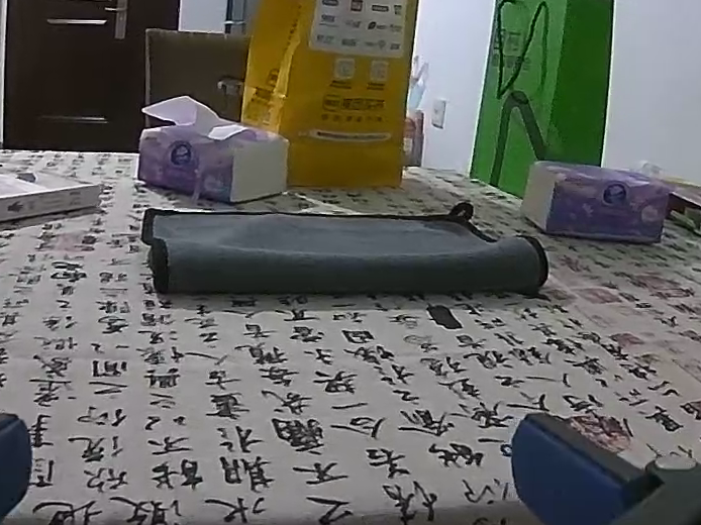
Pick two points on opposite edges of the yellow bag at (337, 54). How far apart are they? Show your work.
Real size ≈ 18.9 cm
Edge pixels: (251, 45), (411, 62)
Apparent size = √((411 - 251)² + (62 - 45)²) = 161 px
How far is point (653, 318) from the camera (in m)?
0.502
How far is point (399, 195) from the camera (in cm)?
86.0
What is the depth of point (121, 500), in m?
0.263
